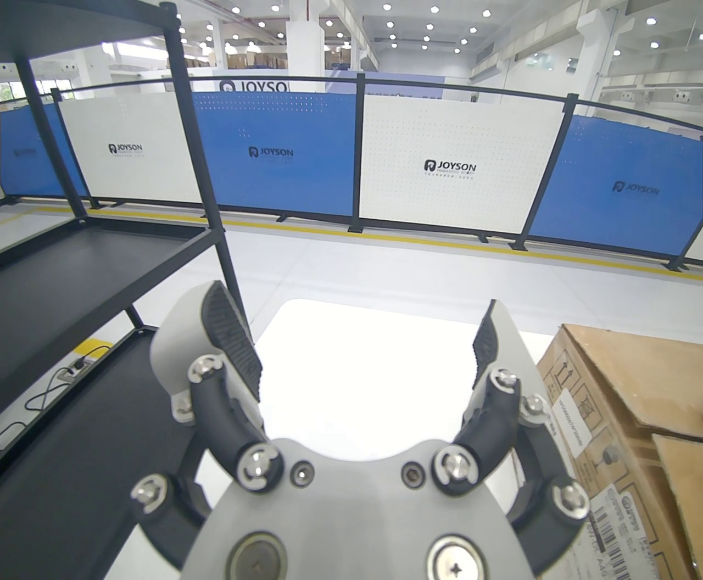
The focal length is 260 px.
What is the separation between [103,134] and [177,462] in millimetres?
3206

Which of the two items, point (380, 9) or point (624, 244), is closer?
point (624, 244)

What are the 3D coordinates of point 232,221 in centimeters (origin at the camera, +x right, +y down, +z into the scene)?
(-118.6, -65.2, 244.9)

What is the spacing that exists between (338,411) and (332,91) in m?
2.305

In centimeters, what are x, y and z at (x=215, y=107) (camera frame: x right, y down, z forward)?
(-112.0, -143.4, 197.3)

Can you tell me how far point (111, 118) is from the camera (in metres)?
1.988

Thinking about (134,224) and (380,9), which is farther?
(380,9)

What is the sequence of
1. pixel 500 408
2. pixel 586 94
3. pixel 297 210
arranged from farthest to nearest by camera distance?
pixel 586 94
pixel 297 210
pixel 500 408

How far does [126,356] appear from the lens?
685 millimetres

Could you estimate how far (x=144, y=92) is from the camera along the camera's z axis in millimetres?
1896

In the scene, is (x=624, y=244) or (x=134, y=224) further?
(x=624, y=244)

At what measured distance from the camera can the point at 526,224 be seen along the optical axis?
2.182 metres

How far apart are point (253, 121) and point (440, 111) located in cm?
142.4

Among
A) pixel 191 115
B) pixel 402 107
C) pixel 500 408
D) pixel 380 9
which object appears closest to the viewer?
pixel 500 408

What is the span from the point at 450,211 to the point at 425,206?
0.707 feet

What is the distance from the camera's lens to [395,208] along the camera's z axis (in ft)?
7.514

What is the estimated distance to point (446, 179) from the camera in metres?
2.091

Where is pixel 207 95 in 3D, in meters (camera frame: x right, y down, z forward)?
(-1.165, -1.505, 1.935)

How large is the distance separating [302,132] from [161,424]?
6.983ft

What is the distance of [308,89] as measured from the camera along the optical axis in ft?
6.357

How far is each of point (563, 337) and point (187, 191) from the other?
2831mm

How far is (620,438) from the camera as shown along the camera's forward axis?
0.512 ft

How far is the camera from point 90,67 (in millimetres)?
2877
